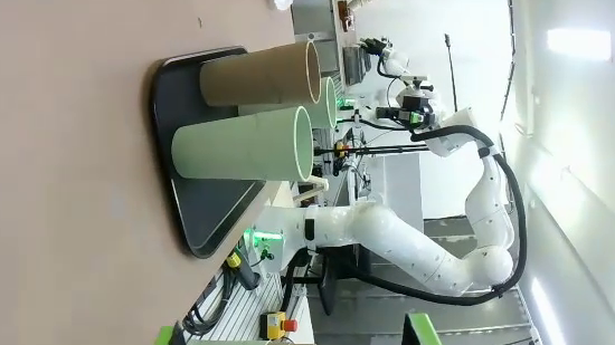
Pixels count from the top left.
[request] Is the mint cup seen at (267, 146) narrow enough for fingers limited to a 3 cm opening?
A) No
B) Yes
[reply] A
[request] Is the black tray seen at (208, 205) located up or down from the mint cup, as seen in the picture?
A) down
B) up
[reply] A
